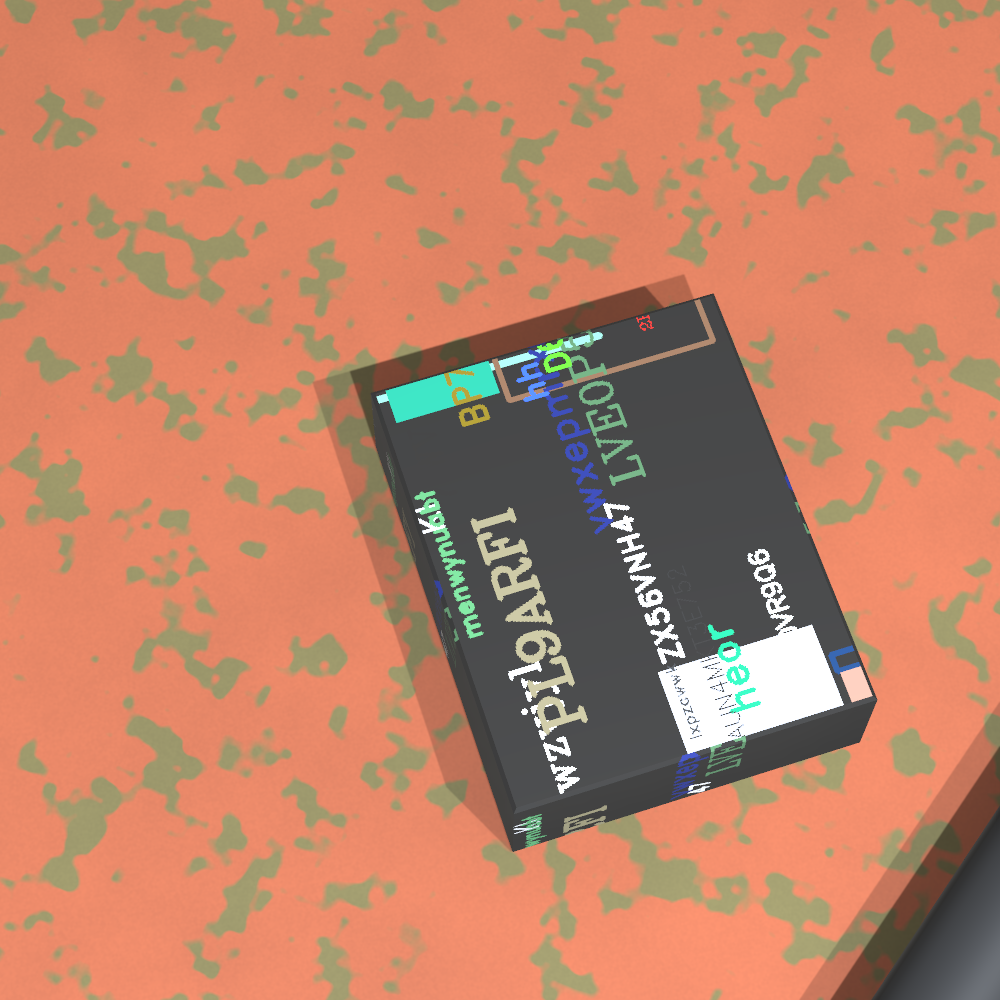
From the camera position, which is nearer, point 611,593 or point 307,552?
point 611,593

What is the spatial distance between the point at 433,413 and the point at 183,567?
6.2cm

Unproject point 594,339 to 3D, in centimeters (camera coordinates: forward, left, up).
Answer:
(52.4, -1.9, 3.2)

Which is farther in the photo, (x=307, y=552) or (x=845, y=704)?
(x=307, y=552)

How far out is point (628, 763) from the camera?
489 millimetres

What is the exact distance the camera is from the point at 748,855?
0.511 metres

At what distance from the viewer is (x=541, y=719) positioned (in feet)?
1.617

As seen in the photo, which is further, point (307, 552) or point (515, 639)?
point (307, 552)

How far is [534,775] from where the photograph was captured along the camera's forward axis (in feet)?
1.602

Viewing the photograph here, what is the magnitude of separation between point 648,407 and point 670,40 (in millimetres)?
107

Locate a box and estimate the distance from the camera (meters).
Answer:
(619, 571), 0.505 meters

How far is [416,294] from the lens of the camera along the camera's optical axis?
0.559m

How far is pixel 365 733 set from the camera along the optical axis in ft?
1.707

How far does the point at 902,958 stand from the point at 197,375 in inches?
7.41

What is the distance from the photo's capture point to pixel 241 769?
517 millimetres

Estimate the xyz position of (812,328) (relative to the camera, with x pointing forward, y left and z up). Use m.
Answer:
(0.556, -0.066, 0.036)

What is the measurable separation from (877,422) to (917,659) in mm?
52

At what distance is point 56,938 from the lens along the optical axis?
19.84 inches
